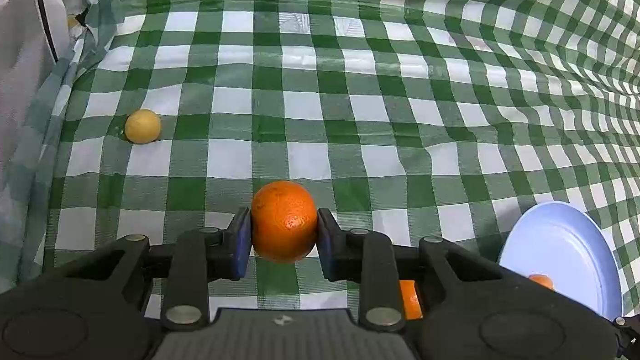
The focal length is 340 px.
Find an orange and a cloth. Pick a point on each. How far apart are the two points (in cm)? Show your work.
Orange: at (283, 209), depth ≈ 13.2 cm
Cloth: at (417, 27), depth ≈ 37.3 cm
Gap in the image plane ≈ 22.3 cm
Depth gap = 37.3 − 13.2 = 24.1 cm
Straight-line distance = √(gap in the image plane² + depth gap²) = √(22.3² + 24.1²) = 32.8 cm
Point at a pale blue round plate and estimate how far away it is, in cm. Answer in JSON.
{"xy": [554, 240], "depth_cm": 23.1}
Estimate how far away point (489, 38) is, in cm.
39.4
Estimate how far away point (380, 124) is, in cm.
28.7
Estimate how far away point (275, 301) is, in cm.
19.4
